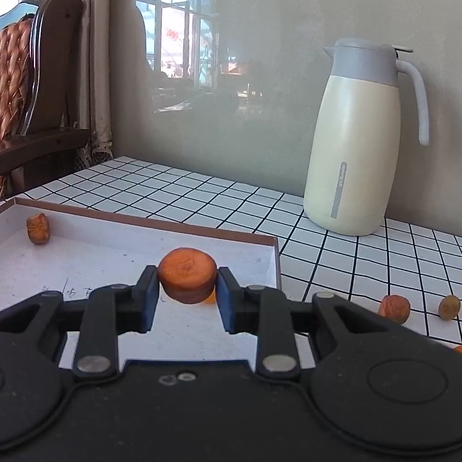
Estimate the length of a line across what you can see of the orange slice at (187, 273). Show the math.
Real span ≈ 2.6 cm
Opposite edges: (187, 247), (187, 304)
Span in pixels = 304 - 247 = 57 px
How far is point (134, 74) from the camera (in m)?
0.679
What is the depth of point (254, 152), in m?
0.593
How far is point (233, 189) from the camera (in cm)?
55.8
